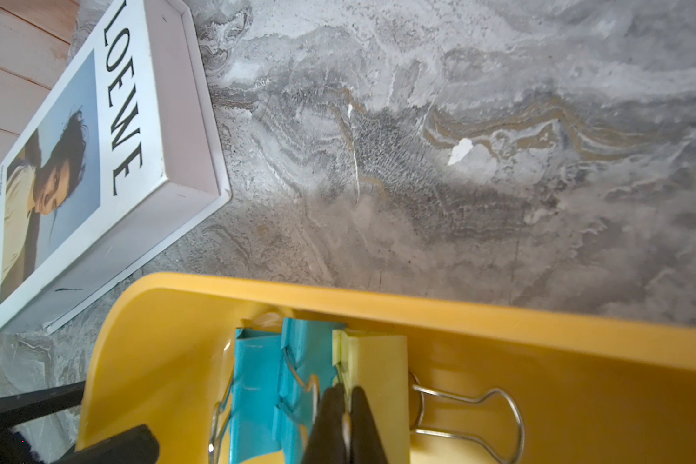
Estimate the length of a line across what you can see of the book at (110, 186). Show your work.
True size ≈ 27.7 cm
Opposite edges: (9, 333), (200, 57)
Apparent size = sqrt((200 - 9)^2 + (333 - 57)^2) = 336 px
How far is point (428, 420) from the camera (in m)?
0.123
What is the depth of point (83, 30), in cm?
36.7
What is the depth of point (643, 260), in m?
0.101
